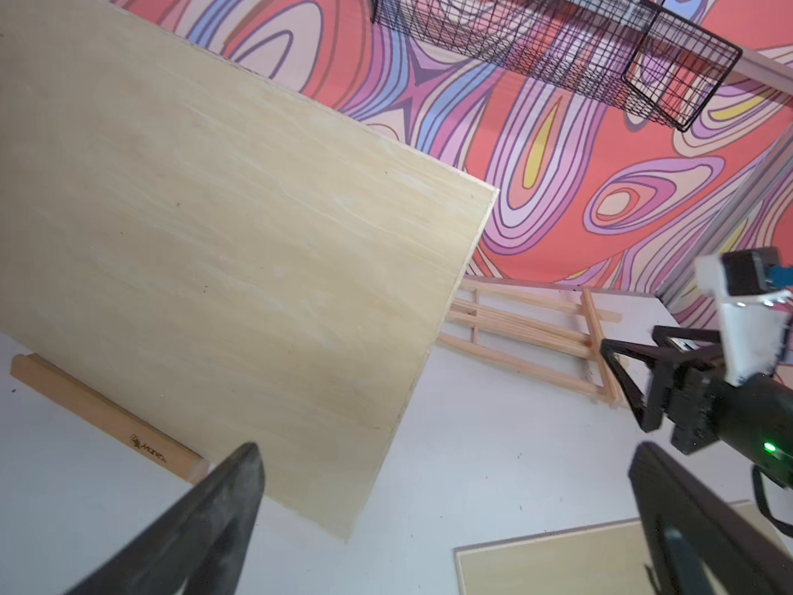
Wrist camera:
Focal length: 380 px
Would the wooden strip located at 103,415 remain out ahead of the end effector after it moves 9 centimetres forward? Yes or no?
Yes
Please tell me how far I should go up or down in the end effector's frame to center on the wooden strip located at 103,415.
Down: 17.8 centimetres
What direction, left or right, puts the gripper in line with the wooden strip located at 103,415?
Left
